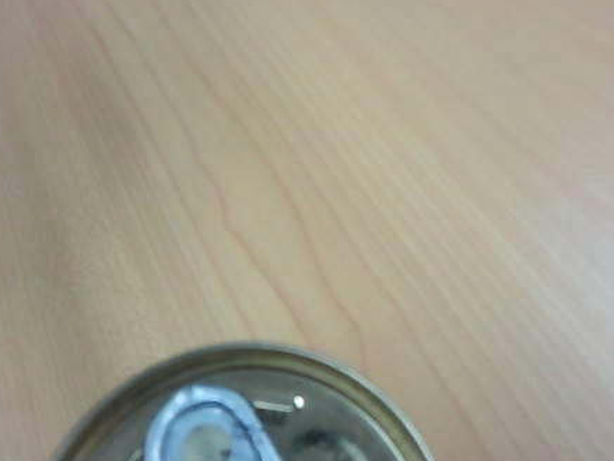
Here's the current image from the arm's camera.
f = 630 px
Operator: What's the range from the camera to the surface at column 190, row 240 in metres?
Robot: 0.249
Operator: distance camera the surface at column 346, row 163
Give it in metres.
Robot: 0.259
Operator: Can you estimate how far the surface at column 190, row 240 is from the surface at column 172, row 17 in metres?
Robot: 0.153
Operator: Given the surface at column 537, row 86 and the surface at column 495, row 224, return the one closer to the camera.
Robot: surface at column 495, row 224
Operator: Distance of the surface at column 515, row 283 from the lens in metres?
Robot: 0.212
